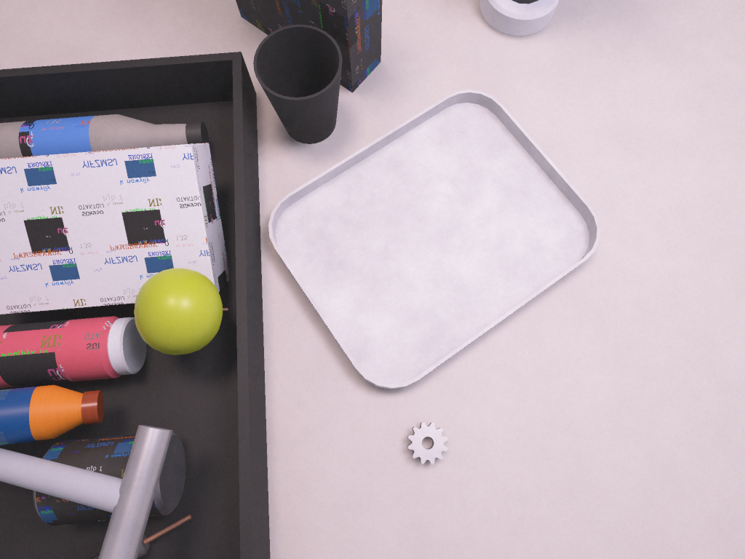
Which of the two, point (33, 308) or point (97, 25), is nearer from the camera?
point (33, 308)

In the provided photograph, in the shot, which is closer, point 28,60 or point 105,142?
point 105,142

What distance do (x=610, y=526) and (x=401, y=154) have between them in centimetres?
45.5

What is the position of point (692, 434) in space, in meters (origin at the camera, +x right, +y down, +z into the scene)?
(0.331, 0.160, 0.525)

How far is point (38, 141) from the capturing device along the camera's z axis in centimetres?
54.7

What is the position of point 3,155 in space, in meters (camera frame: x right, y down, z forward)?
(-0.401, -0.135, 0.550)

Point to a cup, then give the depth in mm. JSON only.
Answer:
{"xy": [300, 75], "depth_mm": 591}

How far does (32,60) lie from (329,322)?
1.688ft

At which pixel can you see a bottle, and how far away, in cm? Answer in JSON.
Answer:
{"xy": [46, 412], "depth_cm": 44.5}

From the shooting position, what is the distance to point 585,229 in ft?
1.91

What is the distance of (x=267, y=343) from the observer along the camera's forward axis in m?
0.55

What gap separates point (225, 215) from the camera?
1.926 ft

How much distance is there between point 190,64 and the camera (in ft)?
1.84

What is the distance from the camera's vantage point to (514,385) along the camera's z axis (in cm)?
53.8

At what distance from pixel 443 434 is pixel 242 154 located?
1.173 feet

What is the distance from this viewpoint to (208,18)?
664 millimetres

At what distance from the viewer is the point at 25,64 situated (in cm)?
64.6

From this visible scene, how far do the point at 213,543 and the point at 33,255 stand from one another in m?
0.33

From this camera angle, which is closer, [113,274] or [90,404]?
[90,404]
